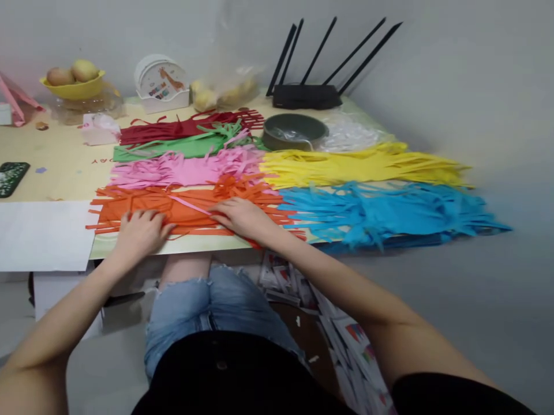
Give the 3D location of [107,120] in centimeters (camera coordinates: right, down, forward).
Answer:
(-47.7, -37.0, 41.2)

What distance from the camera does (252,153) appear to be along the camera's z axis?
52.7 centimetres

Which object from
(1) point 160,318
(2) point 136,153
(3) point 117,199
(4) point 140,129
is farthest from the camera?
(4) point 140,129

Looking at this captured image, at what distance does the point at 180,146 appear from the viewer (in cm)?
48.0

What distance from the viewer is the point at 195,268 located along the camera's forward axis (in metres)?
0.455

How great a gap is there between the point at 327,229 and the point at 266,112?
1.801 feet

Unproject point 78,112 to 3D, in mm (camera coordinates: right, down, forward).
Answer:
(-637, -460, 423)

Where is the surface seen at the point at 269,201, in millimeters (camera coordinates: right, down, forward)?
(-15, -20, 476)

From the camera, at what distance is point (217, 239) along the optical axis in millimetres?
377

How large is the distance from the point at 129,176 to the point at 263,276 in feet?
3.442

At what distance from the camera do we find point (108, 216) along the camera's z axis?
30.0cm

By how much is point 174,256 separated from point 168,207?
217 millimetres

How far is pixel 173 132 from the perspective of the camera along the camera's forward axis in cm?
48.8

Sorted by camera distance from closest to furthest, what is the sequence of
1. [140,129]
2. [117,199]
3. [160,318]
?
[117,199] < [160,318] < [140,129]

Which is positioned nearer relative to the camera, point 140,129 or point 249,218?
point 249,218

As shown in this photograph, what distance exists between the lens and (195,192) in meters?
0.404

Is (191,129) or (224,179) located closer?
(224,179)

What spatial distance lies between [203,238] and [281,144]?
415 mm

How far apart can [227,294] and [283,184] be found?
1.286ft

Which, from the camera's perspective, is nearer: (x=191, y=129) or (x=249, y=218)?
(x=249, y=218)

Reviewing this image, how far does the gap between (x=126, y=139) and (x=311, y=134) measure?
22.02 inches

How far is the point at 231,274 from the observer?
20.90 inches

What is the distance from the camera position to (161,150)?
1.449 ft
